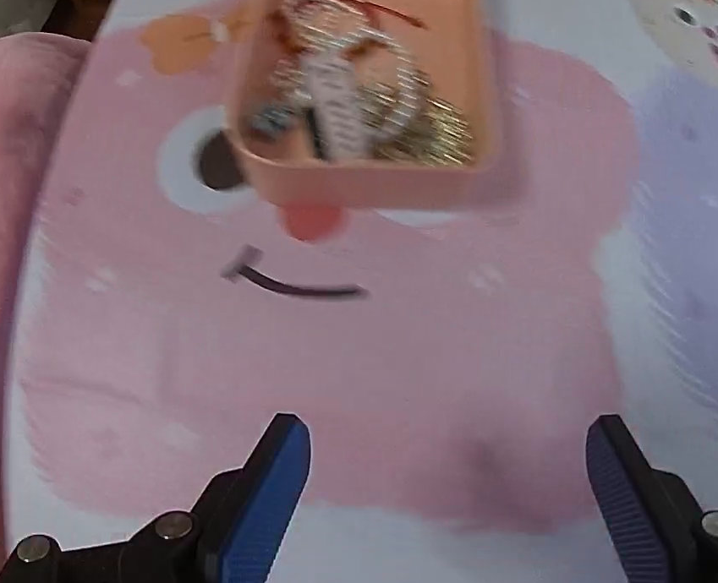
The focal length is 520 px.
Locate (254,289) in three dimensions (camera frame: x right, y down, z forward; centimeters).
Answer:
(-5.3, -0.1, 25.9)

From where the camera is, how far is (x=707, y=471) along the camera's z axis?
0.763 feet

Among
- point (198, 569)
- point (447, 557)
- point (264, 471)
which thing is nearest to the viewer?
point (198, 569)

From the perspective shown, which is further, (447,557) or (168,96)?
(168,96)

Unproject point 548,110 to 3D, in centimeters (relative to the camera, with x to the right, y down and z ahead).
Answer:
(11.6, -11.5, 29.7)

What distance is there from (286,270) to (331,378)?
0.059 meters

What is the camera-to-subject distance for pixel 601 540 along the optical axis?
0.224m

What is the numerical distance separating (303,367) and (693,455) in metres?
0.218

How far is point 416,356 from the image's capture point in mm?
251

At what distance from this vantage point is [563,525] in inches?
8.93

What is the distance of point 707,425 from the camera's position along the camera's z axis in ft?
0.788

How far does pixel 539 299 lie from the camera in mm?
260

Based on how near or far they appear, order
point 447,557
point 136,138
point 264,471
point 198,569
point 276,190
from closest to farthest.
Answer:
1. point 198,569
2. point 264,471
3. point 447,557
4. point 276,190
5. point 136,138

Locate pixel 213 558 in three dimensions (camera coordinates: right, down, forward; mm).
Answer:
(-25, 42, 74)

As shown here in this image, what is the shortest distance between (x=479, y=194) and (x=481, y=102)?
0.052m

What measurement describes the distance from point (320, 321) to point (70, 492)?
164mm

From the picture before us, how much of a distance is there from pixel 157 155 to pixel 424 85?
164mm

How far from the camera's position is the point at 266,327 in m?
0.254

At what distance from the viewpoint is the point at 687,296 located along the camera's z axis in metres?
0.262

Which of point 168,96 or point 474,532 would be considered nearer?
point 474,532

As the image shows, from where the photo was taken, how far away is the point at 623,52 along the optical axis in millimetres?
317

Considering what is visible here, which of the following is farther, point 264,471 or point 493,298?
point 493,298

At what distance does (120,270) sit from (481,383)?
7.79 inches
